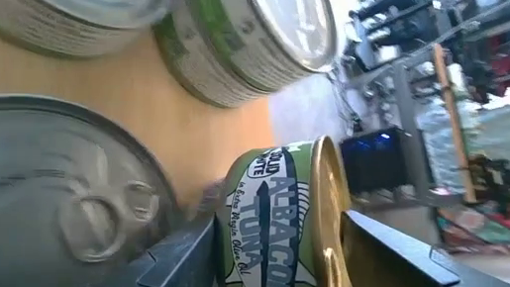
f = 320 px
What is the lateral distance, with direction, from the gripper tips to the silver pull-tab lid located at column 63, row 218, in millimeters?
left: 64mm
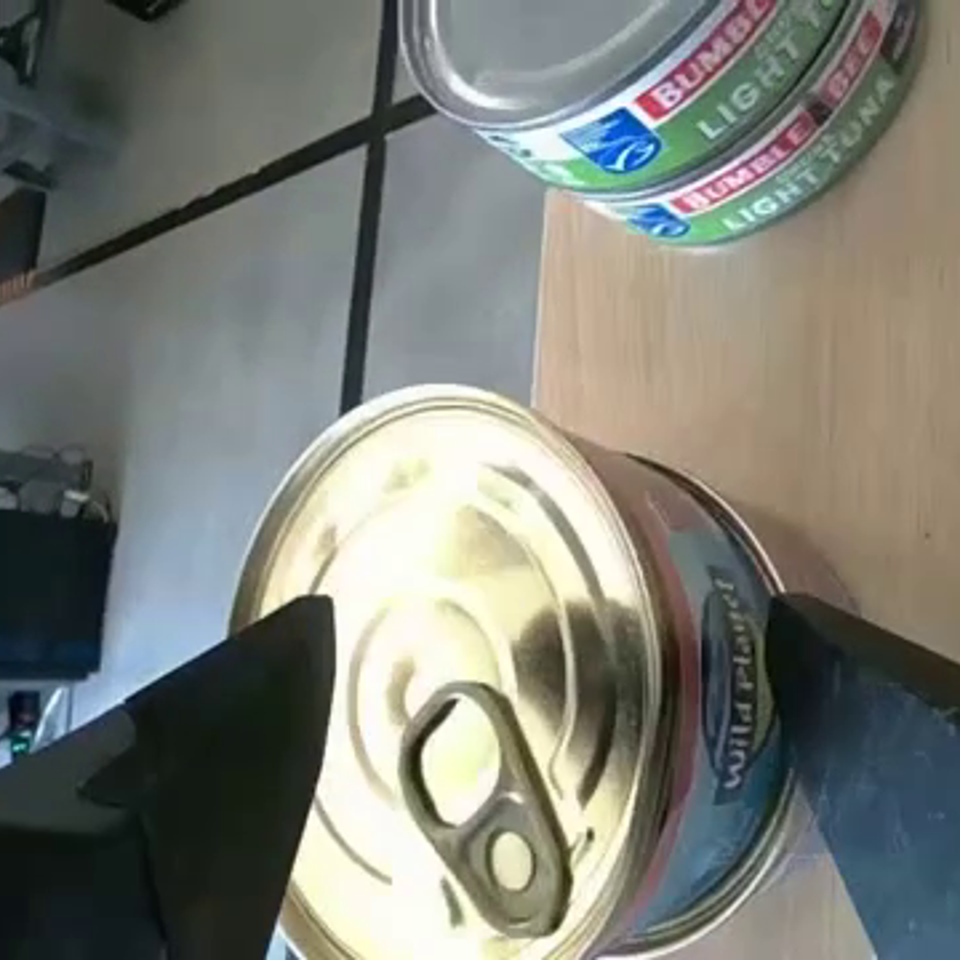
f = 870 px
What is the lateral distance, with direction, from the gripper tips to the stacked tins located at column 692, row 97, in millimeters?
right: 25mm
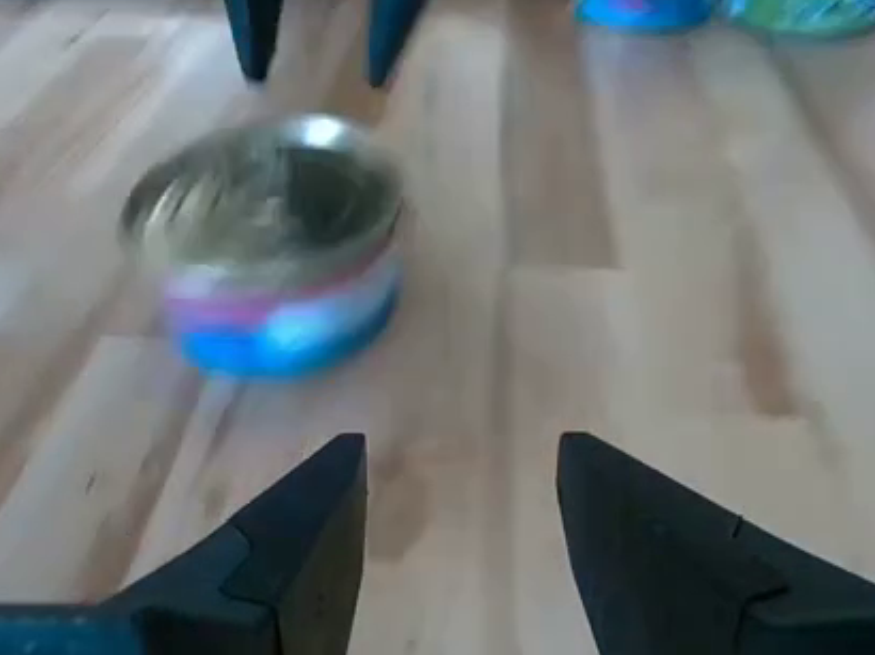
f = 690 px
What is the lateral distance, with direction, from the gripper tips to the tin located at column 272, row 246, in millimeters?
left: 48mm
